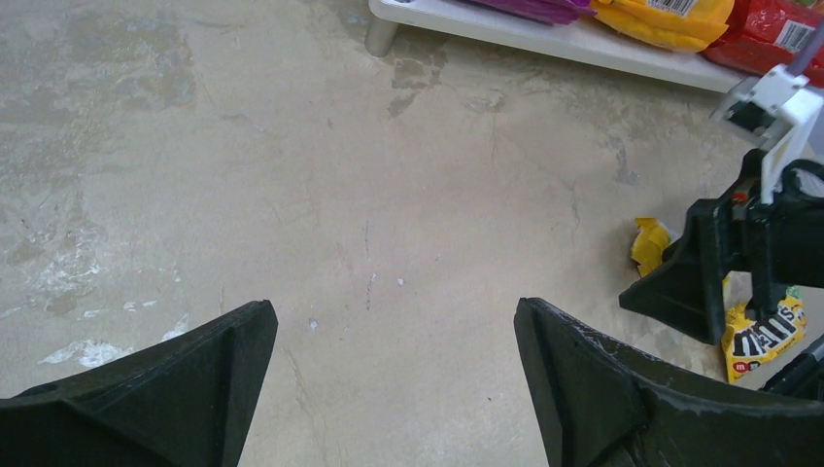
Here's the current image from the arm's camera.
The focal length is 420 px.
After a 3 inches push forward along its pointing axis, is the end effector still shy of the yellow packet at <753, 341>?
Yes.
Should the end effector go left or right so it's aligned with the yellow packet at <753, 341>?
right
